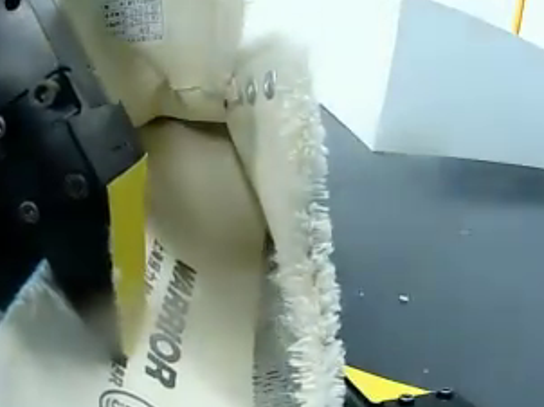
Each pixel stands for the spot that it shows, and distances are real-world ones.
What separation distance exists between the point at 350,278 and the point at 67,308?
0.142 meters

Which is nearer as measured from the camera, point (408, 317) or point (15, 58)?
point (15, 58)

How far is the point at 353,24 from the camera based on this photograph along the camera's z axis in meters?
0.328

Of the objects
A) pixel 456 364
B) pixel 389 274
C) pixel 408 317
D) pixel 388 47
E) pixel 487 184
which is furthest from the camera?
pixel 487 184

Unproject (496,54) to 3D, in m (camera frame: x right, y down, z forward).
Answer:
(0.220, -0.144, 0.298)

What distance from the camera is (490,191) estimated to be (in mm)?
302

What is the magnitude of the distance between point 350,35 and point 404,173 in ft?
0.476

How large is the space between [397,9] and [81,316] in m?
0.296

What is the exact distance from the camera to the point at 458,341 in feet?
0.511

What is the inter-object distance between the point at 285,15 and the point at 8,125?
0.520 meters

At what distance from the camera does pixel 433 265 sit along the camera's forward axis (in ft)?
0.661

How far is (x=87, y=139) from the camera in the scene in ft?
0.191

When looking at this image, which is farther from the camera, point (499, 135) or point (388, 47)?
point (499, 135)

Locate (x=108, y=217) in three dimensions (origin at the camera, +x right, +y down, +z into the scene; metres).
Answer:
(-0.028, 0.002, 0.062)

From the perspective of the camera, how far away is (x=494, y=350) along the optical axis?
153mm

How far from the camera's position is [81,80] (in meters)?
0.059

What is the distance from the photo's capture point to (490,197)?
29.1 cm

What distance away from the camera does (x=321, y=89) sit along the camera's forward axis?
0.417m

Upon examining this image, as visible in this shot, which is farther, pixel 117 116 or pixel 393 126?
pixel 393 126

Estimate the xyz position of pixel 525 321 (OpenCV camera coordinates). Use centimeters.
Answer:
(14.6, 6.0, 17.2)

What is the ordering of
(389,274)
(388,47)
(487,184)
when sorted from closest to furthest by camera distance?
(389,274) < (388,47) < (487,184)

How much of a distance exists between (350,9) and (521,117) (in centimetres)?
21.8

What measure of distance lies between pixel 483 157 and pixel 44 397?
42.3 cm
